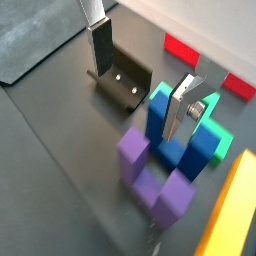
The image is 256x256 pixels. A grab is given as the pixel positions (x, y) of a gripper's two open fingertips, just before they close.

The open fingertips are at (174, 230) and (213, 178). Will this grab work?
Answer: No

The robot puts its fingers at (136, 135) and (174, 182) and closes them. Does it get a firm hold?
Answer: No

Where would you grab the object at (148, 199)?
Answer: [[162, 243], [163, 160]]

